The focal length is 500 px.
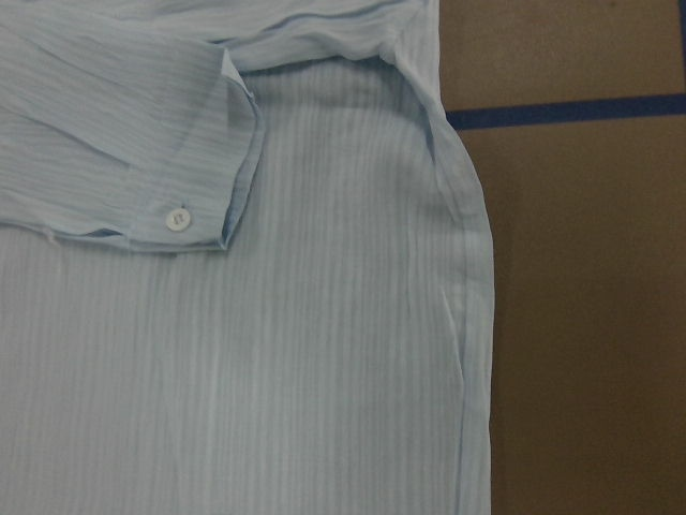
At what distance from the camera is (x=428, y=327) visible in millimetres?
230

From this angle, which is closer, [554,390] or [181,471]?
[554,390]

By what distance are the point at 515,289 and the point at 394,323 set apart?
0.189ft

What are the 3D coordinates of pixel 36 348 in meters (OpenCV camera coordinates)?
(-0.162, 0.049, 0.261)

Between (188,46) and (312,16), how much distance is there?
0.07 m

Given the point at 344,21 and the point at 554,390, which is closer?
the point at 554,390

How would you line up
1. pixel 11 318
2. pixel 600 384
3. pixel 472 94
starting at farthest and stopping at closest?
pixel 11 318
pixel 472 94
pixel 600 384

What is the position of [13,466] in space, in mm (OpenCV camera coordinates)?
(-170, 108, 254)

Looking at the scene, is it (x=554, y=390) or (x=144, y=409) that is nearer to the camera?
(x=554, y=390)

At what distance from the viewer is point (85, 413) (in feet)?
0.83

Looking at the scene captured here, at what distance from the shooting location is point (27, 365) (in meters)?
0.26

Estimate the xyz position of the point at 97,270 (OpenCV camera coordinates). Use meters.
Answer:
(-0.129, 0.008, 0.259)

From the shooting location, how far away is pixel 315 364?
0.24m

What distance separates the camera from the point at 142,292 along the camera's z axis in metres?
0.25

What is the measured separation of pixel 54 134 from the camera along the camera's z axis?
0.27 m

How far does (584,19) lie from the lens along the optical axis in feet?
0.78

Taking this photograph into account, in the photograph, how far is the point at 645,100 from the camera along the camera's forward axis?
9.00 inches

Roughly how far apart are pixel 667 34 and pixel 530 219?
0.11 metres

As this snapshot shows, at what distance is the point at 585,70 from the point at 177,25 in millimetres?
209

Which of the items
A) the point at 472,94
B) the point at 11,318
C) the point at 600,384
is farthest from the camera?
the point at 11,318

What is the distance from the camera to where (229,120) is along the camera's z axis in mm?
254

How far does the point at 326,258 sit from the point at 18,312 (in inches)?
6.67

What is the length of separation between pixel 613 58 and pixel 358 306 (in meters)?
0.17
